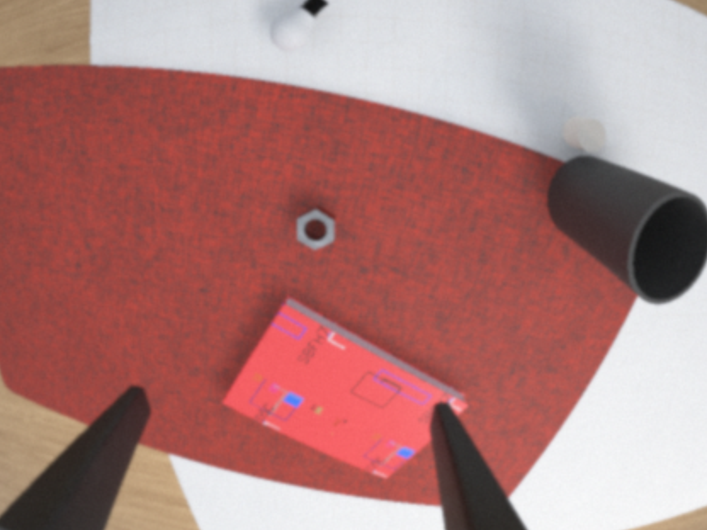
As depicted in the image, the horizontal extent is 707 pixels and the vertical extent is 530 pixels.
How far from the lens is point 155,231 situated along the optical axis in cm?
30.1

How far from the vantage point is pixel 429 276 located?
30.9 cm

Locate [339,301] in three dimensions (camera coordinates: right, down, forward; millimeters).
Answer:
(-11, 29, 320)

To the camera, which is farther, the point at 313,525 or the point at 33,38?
the point at 33,38

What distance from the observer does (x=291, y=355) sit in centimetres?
32.2

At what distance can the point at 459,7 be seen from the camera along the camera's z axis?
0.234 m

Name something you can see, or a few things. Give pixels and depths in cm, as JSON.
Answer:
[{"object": "mug", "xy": [617, 216], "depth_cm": 19.1}, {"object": "nut", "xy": [311, 236], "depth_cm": 29.3}, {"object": "cylinder", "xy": [585, 133], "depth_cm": 24.1}, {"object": "book", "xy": [339, 391], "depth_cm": 33.6}, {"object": "bulb", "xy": [296, 24], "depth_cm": 22.1}]

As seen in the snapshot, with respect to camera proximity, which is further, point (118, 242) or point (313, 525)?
point (313, 525)

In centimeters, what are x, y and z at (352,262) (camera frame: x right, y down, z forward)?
(-0.1, -0.2, 30.7)

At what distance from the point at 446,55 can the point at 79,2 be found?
42.45 inches

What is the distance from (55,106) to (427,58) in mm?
296

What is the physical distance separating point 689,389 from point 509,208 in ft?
1.156

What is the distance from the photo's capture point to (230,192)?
28.8cm

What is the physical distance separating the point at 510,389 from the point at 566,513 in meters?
0.295

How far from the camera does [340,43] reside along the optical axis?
247 mm

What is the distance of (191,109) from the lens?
263 mm

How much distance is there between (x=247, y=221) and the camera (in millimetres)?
296
